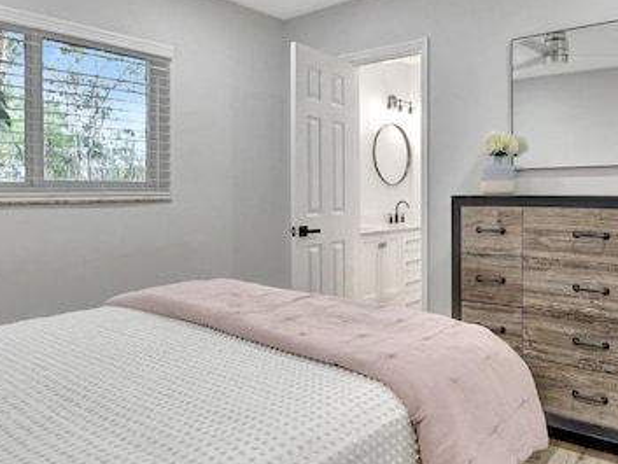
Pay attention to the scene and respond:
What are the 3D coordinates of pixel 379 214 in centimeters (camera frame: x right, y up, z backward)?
(70, 17, -483)

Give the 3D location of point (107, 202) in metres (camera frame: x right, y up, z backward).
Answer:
(-1.14, 0.19, -3.24)

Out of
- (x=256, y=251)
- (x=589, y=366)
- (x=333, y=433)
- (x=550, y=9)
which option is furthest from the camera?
(x=256, y=251)

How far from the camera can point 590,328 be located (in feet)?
6.89

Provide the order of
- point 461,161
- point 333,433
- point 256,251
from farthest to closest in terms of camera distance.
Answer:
1. point 256,251
2. point 461,161
3. point 333,433

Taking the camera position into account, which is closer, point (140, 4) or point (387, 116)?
point (140, 4)

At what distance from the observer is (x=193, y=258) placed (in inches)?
143

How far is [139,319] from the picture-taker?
2026 millimetres

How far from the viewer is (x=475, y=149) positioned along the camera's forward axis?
292 cm

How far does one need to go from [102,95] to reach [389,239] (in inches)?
94.7

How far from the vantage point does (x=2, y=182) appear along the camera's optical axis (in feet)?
9.59

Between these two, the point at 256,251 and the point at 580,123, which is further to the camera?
the point at 256,251

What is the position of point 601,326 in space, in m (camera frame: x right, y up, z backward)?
(1.30, -0.43, -2.07)

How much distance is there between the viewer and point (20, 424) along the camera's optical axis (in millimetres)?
1193

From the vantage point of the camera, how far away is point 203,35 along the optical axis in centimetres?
360

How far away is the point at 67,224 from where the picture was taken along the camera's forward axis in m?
3.10

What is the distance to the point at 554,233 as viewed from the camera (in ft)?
7.19

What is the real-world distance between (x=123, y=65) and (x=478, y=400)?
2.94m

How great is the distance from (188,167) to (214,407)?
103 inches

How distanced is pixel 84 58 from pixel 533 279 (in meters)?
2.80

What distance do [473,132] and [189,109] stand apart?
190 centimetres

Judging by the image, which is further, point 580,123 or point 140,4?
point 140,4

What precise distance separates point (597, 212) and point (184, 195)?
8.49ft
